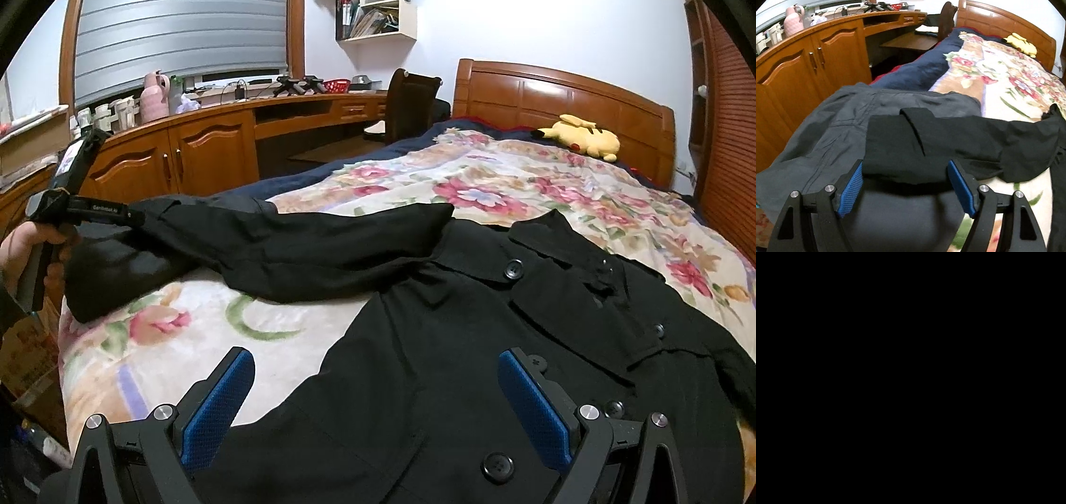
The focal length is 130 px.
camera depth of the grey garment at x=841, y=121 = 16.3 cm
dist the grey garment at x=841, y=121 to the surface at x=919, y=19 = 156.7 cm
depth offset the surface at x=798, y=130 relative to the surface at x=938, y=208 = 2.8 cm
measured depth of the surface at x=919, y=19 = 115.9 cm
camera-to-wooden cabinet at x=802, y=69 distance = 40.2 cm
distant one of the surface at x=936, y=102, the surface at x=856, y=191 = the surface at x=936, y=102
